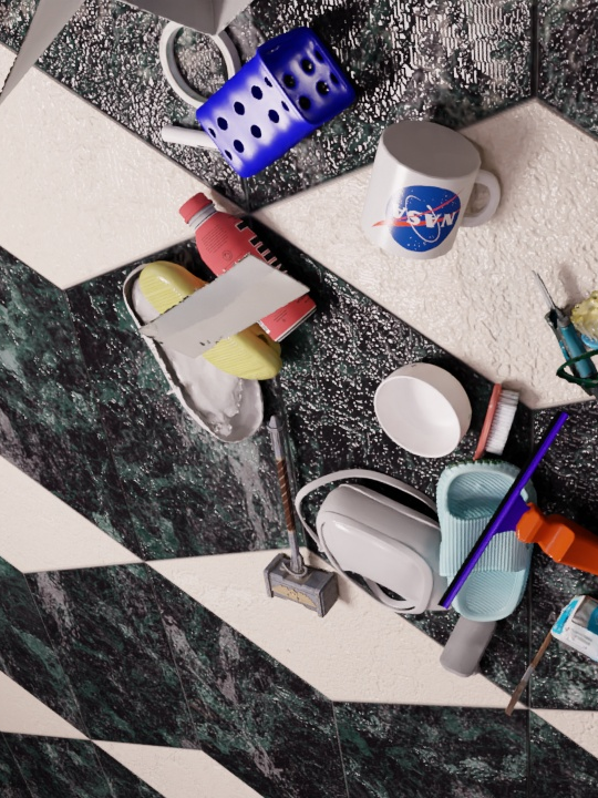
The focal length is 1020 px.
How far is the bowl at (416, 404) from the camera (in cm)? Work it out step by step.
Edges: (374, 410), (471, 410)
Physical size ≈ 10.6 cm
Apparent size = 471 - 374 = 97 px
Distance = focal length × physical size / apparent size = 1020 × 10.6 / 97 = 111.5 cm
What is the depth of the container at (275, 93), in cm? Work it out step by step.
Edges: (213, 142), (333, 54)
Physical size ≈ 14.0 cm
Apparent size = √((333 - 213)² + (142 - 54)²) = 149 px
Distance = focal length × physical size / apparent size = 1020 × 14.0 / 149 = 95.8 cm
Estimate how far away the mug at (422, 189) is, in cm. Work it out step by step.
Edges: (365, 197), (501, 196)
Physical size ≈ 12.4 cm
Apparent size = √((501 - 365)² + (197 - 196)²) = 136 px
Distance = focal length × physical size / apparent size = 1020 × 12.4 / 136 = 93.0 cm
